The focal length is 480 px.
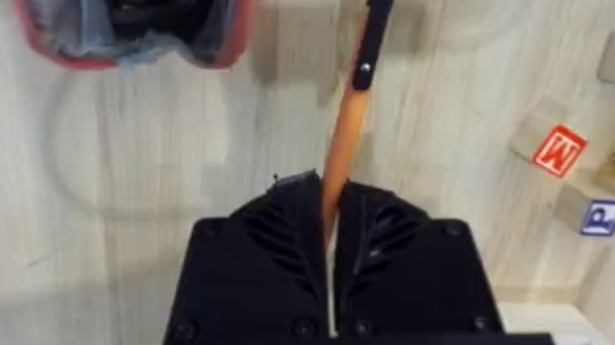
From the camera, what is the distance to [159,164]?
0.30 meters

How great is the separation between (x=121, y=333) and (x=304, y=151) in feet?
0.60

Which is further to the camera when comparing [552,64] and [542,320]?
[542,320]

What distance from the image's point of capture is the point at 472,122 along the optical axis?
31.8 centimetres

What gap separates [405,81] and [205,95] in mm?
123

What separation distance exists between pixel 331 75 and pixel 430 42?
0.212 ft

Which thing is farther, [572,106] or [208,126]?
[572,106]

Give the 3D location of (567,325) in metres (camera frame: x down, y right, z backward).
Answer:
(0.121, 0.203, -0.371)

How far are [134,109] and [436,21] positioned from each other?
0.617ft

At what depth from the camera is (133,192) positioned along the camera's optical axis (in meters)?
0.30

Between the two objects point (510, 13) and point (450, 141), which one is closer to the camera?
point (510, 13)

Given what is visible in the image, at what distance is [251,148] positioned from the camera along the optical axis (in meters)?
0.30

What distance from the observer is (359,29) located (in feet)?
0.93

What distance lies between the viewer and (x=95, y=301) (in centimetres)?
33.3

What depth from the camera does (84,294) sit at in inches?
12.96

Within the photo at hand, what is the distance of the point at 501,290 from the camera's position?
381 mm

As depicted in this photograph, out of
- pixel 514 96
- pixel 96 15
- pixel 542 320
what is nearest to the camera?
pixel 96 15

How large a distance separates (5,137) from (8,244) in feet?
0.23

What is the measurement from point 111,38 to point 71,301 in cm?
19.4

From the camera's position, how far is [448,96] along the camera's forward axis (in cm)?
30.9

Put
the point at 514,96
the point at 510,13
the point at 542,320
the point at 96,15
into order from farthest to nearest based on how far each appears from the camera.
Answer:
the point at 542,320 > the point at 514,96 > the point at 510,13 > the point at 96,15

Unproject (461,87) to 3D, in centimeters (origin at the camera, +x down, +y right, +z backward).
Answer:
(-5.6, 10.0, -30.7)

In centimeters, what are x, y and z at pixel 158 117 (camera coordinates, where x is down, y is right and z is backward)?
(-3.3, -8.8, -28.9)
